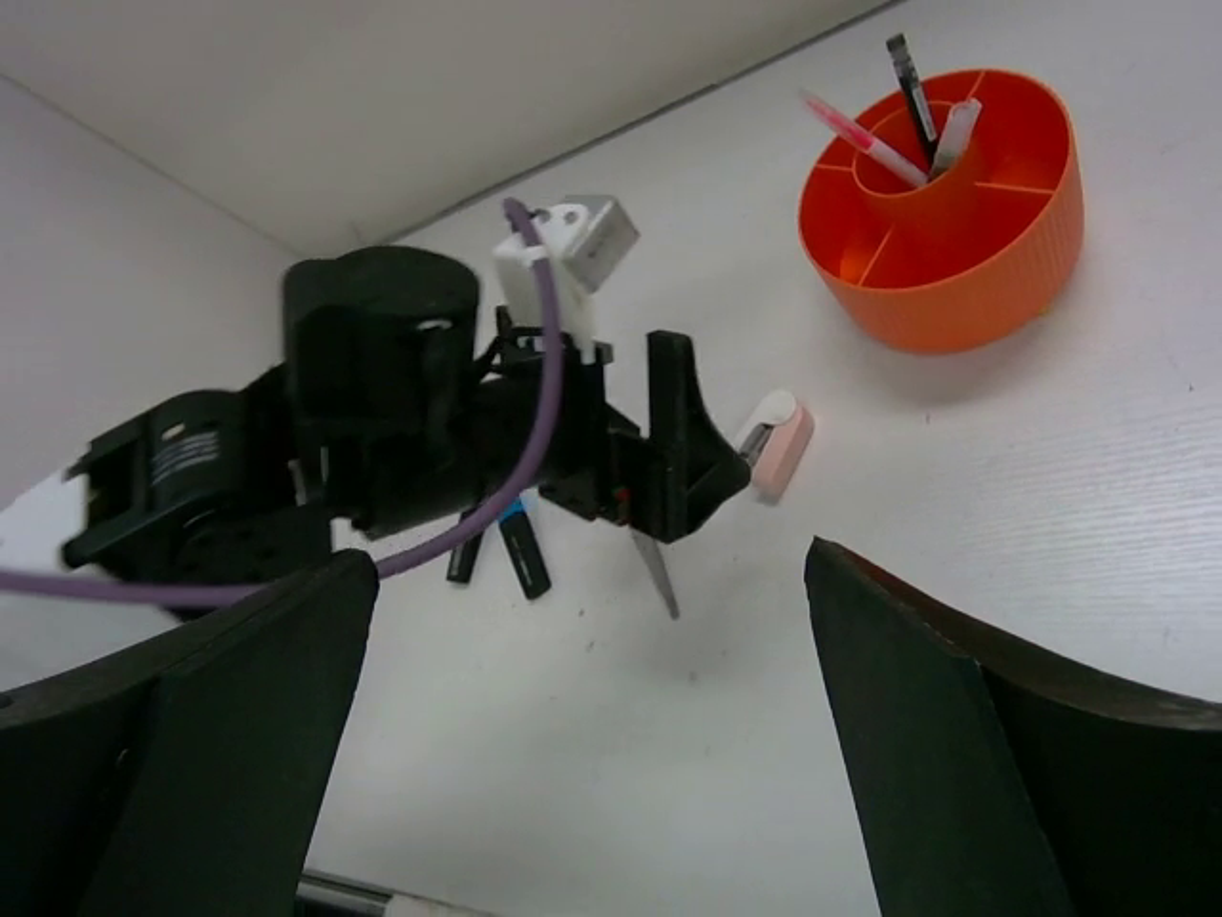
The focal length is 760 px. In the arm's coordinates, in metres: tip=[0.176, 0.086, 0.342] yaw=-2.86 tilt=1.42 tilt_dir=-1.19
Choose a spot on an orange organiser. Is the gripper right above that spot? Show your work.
Orange organiser: pixel (913, 281)
Where the gripper would land: (974, 755)
Error right in the image ≈ 0.039 m, ignoring height (the point only appears left of the landing spot because of the viewpoint)
Error up in the image ≈ 0.248 m
Image right, in the arm's axes = (cos(yaw), sin(yaw)) = (cos(-2.86), sin(-2.86)) = (-0.961, -0.278)
Image up, in the arm's axes = (-sin(yaw), cos(yaw)) = (0.278, -0.961)
Move = error right × image right + error up × image up = 0.039 × (-0.961, -0.278) + 0.248 × (0.278, -0.961) = (0.031, -0.249) m
Target = tip + move = (0.176, 0.086) + (0.031, -0.249) = (0.207, -0.163) m
Distance to move = √(0.031² + (-0.249)²) = 0.251 m
Lined up (within 0.02 m)? 0.251 ≥ 0.02, so no
